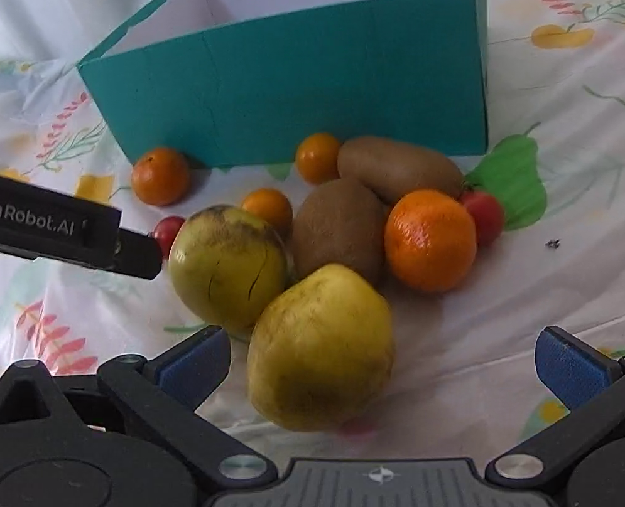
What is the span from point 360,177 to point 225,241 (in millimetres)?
82

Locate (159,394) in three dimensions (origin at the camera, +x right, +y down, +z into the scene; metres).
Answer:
(-0.028, 0.026, 0.080)

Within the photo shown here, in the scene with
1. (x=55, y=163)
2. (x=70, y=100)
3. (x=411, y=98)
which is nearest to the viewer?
(x=411, y=98)

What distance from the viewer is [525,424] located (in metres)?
0.168

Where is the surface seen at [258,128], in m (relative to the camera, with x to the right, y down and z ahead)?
(-0.037, -0.082, 0.302)

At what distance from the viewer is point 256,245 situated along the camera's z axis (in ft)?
0.710

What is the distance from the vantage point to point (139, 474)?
5.6 cm

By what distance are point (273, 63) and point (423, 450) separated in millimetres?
219

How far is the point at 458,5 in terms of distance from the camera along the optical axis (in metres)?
0.203

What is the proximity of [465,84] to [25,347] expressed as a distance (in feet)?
1.094

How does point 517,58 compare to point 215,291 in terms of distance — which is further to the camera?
point 517,58

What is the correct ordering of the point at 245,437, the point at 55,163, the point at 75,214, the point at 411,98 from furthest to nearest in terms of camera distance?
the point at 55,163, the point at 411,98, the point at 245,437, the point at 75,214

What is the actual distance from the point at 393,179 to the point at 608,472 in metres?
0.197

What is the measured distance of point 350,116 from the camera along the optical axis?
0.275m

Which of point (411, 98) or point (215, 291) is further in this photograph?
point (411, 98)

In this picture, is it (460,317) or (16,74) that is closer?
(460,317)

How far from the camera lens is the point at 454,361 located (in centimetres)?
19.6

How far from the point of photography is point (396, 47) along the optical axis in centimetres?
23.0

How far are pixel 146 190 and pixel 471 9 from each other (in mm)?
242

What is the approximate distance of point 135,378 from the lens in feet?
0.279

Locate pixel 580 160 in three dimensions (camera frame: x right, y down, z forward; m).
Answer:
(0.161, -0.055, 0.247)

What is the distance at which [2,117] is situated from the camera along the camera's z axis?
1.668 feet

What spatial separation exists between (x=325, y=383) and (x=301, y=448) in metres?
0.050
